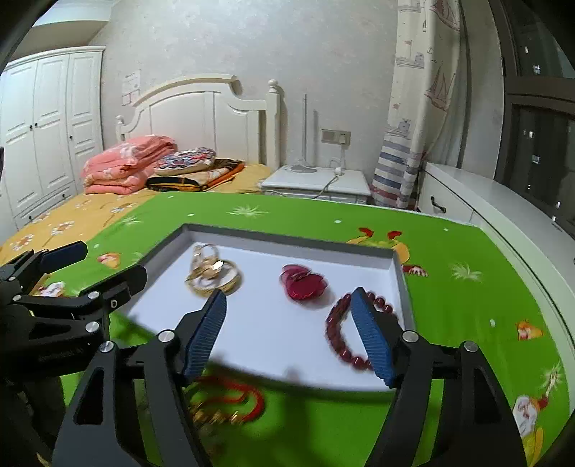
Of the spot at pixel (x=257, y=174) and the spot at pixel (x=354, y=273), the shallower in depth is the spot at pixel (x=354, y=273).
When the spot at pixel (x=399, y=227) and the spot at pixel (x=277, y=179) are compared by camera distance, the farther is the spot at pixel (x=277, y=179).
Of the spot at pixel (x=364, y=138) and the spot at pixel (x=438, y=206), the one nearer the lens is the spot at pixel (x=438, y=206).
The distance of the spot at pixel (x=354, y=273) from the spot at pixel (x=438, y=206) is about fifty-five centimetres.
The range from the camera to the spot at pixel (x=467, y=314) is eighteen centimetres.
